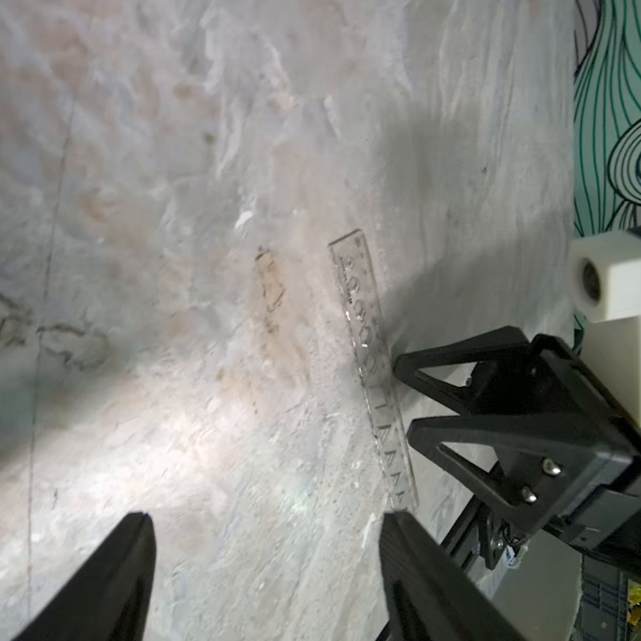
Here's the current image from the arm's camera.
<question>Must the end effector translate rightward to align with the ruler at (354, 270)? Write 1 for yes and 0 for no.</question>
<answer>1</answer>
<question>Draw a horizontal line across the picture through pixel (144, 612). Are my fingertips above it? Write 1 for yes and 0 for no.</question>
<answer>1</answer>
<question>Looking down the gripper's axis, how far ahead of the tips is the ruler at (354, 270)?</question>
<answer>approx. 14.3 centimetres</answer>
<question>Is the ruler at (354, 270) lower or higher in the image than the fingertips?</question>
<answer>higher</answer>
